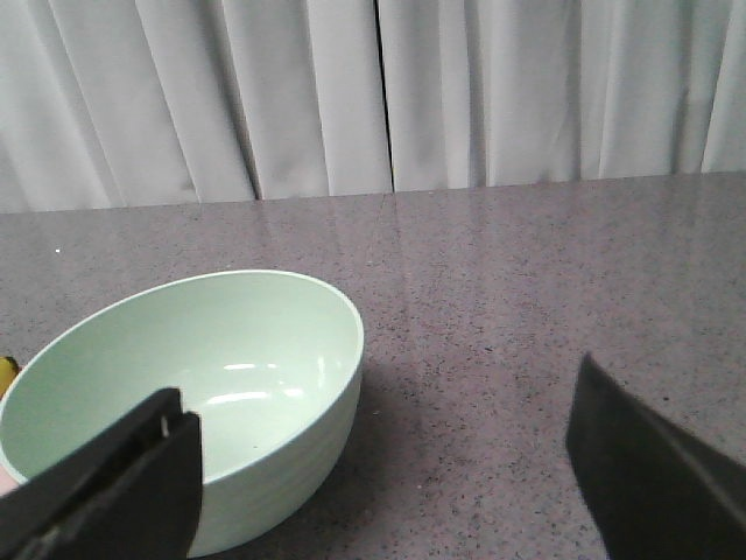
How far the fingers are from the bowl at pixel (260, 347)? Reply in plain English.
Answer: Distance from the claw tips to the bowl is estimated at 31.1 cm.
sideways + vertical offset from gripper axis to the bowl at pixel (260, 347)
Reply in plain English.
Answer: To line the gripper up with the bowl at pixel (260, 347) in its own frame, it should move 8.4 cm to the left and 12.9 cm down.
